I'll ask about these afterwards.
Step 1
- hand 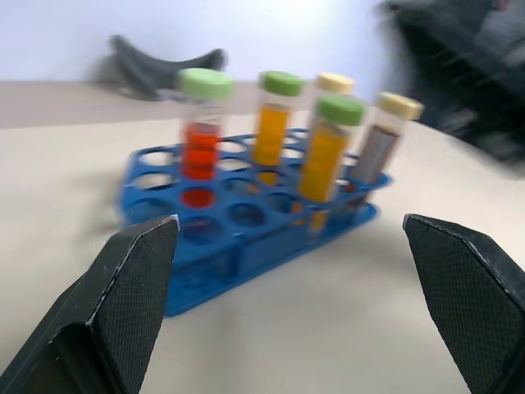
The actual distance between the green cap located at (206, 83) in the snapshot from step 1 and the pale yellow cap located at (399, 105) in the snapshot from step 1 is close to six inches.
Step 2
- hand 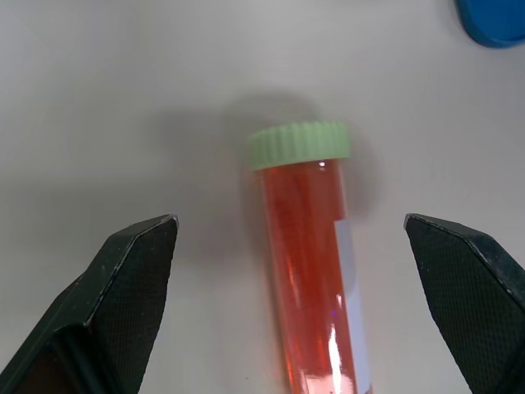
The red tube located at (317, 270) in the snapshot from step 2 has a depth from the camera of four inches.
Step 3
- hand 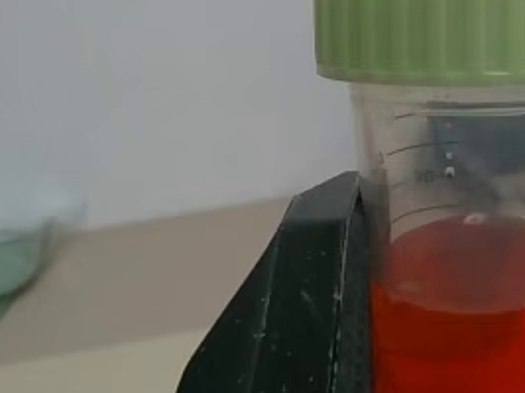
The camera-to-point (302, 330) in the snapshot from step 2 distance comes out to four inches.
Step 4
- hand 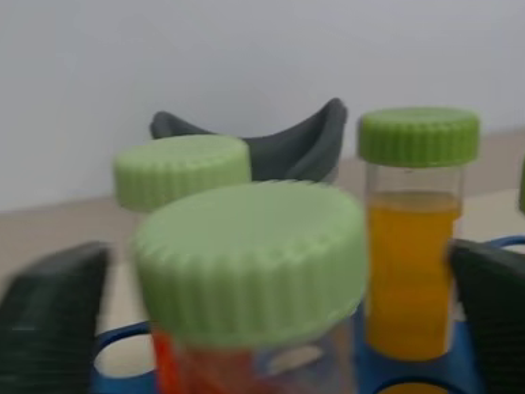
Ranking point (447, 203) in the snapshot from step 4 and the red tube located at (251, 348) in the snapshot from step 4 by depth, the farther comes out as point (447, 203) in the snapshot from step 4.
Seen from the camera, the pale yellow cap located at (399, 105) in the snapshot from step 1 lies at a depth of ten inches.
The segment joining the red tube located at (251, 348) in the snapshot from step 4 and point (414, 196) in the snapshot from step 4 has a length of four inches.
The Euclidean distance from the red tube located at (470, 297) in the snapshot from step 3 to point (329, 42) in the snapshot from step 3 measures one inch.
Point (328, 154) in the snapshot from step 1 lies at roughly nine inches from the camera.
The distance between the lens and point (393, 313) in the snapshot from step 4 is seven inches.
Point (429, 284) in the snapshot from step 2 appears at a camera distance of three inches.
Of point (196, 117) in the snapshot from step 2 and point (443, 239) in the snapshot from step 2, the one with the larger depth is point (196, 117) in the snapshot from step 2.
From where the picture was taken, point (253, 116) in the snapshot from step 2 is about five inches away.
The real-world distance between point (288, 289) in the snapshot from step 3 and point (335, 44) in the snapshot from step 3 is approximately one inch.
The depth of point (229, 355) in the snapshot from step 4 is three inches.
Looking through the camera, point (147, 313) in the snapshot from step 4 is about three inches away.
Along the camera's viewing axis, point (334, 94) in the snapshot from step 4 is twenty-four inches out.
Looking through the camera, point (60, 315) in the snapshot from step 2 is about two inches away.
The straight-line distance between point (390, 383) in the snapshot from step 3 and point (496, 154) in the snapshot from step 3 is one inch.
